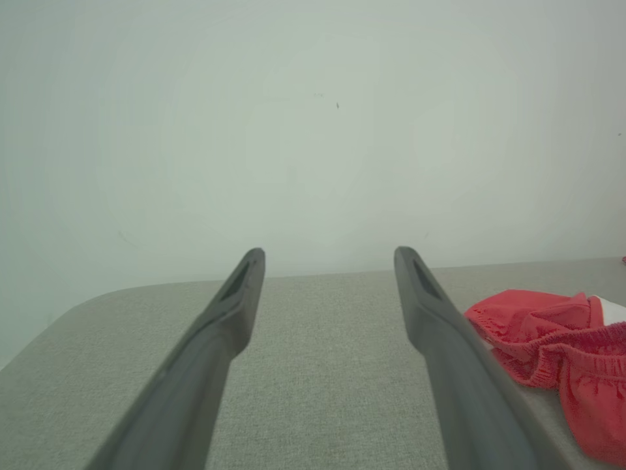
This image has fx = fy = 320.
Please identify which of the gathered elastic waistband @ (615, 339) and the surface at (525, 134) is nearest the camera.
the gathered elastic waistband @ (615, 339)
How far is the shorts @ (612, 365) from where the picture was taken?
approximately 20.2 centimetres
What's the as-the-crow-flies distance from the gathered elastic waistband @ (615, 339) to the shorts @ (612, 365)?
approximately 2.7 centimetres
At what distance from the camera does the surface at (567, 53) appear?
approximately 54.0 centimetres
Between the surface at (120, 350) and the surface at (29, 273), which is further from where the shot was taken?
the surface at (29, 273)
